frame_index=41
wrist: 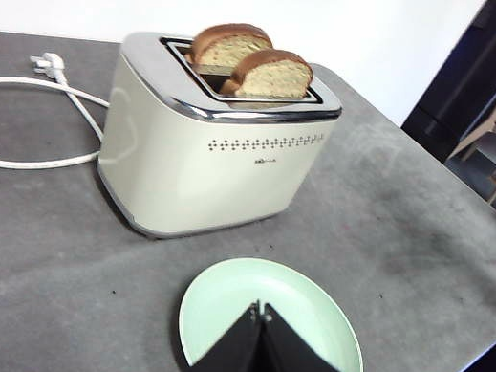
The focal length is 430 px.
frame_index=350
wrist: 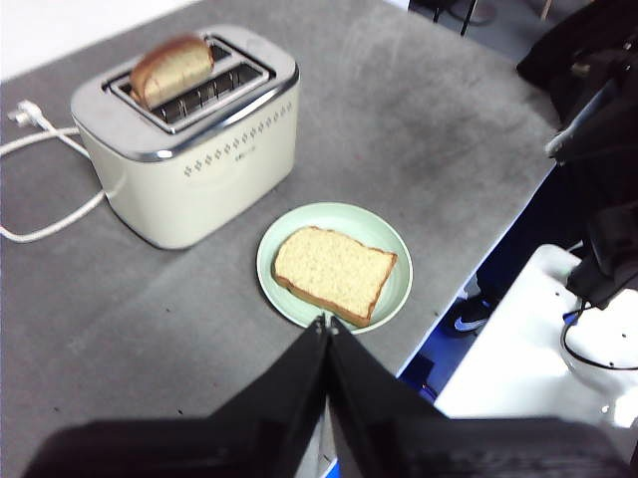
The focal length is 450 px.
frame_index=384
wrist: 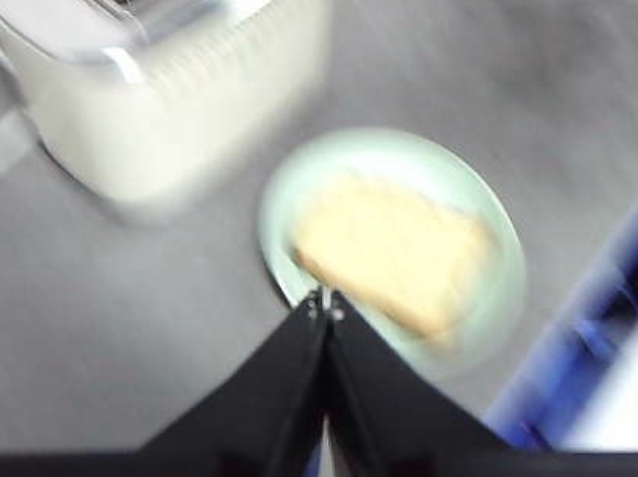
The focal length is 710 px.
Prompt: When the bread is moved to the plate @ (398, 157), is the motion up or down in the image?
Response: up

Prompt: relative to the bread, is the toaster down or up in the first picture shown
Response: down

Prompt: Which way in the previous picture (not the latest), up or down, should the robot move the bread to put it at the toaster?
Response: up

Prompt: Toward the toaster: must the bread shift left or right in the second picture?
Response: left

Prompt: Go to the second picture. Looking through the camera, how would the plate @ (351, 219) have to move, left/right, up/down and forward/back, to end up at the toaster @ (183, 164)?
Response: 18.2 centimeters to the left, 4.8 centimeters up, 17.7 centimeters back

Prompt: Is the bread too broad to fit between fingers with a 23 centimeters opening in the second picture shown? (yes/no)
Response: no

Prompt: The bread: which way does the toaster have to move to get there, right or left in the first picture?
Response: right

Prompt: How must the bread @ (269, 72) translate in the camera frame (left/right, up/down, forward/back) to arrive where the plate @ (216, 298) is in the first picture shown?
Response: 5.5 centimeters to the left, 22.9 centimeters down, 3.5 centimeters forward

